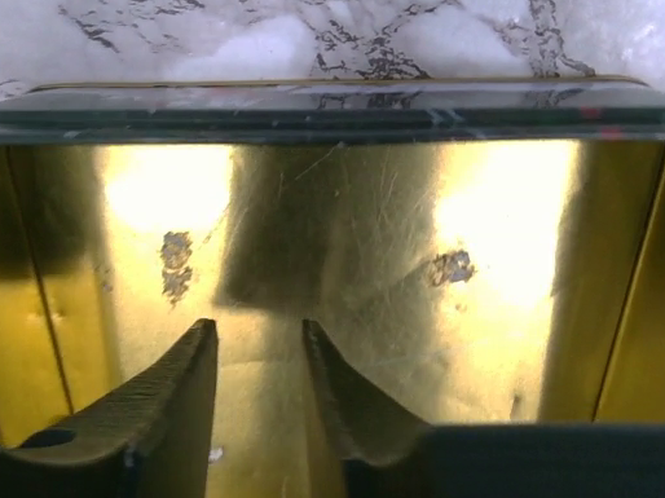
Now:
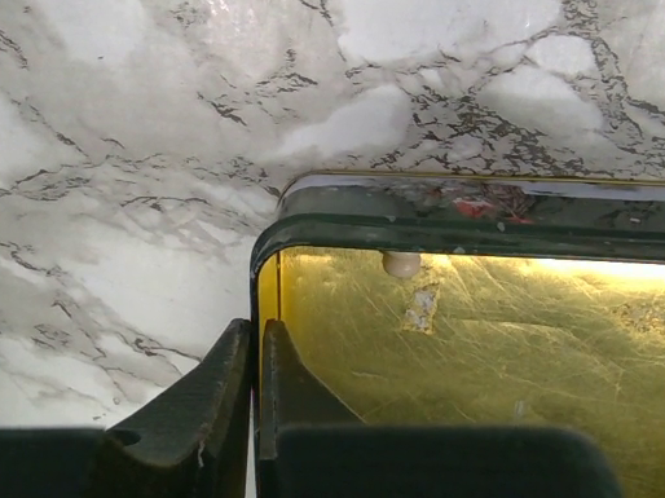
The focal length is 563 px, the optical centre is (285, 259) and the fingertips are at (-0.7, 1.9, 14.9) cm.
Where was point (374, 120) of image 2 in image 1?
[271, 59]
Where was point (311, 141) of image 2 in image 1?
[195, 78]
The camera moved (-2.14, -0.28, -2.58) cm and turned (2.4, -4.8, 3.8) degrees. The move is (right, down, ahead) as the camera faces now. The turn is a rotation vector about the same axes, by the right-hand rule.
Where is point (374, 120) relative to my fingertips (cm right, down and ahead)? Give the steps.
Same point in image 1: (271, 59)
Lens distortion: small
Without the rotation = (271, 59) rotated by (-2.4, 4.8, -3.8) degrees = (306, 85)
Disparity in x = 306 − 374 = -68 px
Pixels from centre = 306 − 285 = 21 px
Depth = (focal length × move right − pixels from centre × move ahead) / disparity = (563 × (-2.14) − 21 × (-2.58)) / (-68) = (-1204.82 − (-54.18)) / (-68) = -1150.64 / (-68) = 16.9 cm
Right of the camera = (x − centre x) × depth / focal length = (374 − 285) × 16.9 / 563 = 2.7 cm
Down from the camera = (y − centre y) × depth / focal length = (120 − 259) × 16.9 / 563 = -4.2 cm
From the fingertips = (right, down, depth) − fingertips = (2.7, -4.2, 16.9) − (-0.7, 1.9, 14.9) = (3.4, -6.1, 2.0) cm
Would closing now pinch that exact spot? no
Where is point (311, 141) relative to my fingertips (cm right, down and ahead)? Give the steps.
Same point in image 1: (195, 78)
Lens distortion: small
Without the rotation = (195, 78) rotated by (-2.4, 4.8, -3.8) degrees = (233, 110)
Disparity in x = 233 − 311 = -78 px
Pixels from centre = 233 − 285 = -52 px
Depth = (focal length × move right − pixels from centre × move ahead) / disparity = (563 × (-2.14) − (-52) × (-2.58)) / (-78) = (-1204.82 − 134.16) / (-78) = -1338.98 / (-78) = 17.2 cm
Right of the camera = (x − centre x) × depth / focal length = (311 − 285) × 17.2 / 563 = 0.8 cm
Down from the camera = (y − centre y) × depth / focal length = (141 − 259) × 17.2 / 563 = -3.6 cm
From the fingertips = (right, down, depth) − fingertips = (0.8, -3.6, 17.2) − (-0.7, 1.9, 14.9) = (1.5, -5.5, 2.3) cm
Would closing now pinch that exact spot? no
